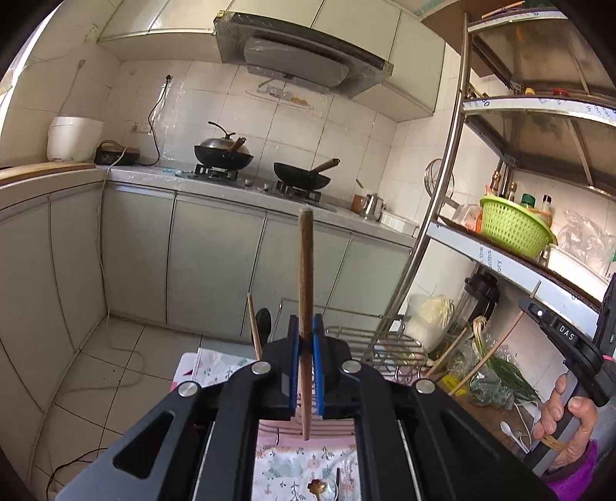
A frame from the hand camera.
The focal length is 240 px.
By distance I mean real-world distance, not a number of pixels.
Question: Pixel (309, 76) is how far from pixel (381, 96)?
Answer: 0.449 metres

Question: whats closer to the camera the wooden chopstick at (305, 278) or pixel (224, 214)
Answer: The wooden chopstick at (305, 278) is nearer.

